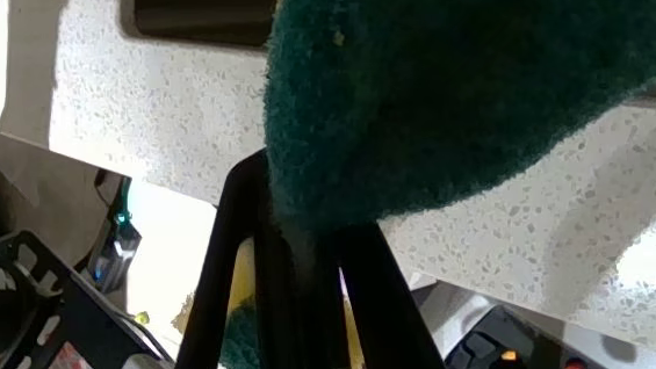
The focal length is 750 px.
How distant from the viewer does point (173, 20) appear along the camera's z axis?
55.0cm

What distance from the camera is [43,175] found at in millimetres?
2138

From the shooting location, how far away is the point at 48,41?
1.924 ft

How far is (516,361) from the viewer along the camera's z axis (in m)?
1.086

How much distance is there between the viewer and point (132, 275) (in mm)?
1883

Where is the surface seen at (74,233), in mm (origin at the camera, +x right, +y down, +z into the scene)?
(-728, 141, 2057)

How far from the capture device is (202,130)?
18.96 inches

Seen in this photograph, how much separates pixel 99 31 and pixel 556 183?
1.156 feet

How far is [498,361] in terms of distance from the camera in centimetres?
109.2

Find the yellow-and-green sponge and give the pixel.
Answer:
(461, 23)

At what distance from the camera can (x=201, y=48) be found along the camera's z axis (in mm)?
474

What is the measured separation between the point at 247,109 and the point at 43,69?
0.241 meters

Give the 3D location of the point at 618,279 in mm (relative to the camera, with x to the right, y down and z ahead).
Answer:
(120, 40, 333)

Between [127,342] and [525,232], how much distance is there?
37.6cm
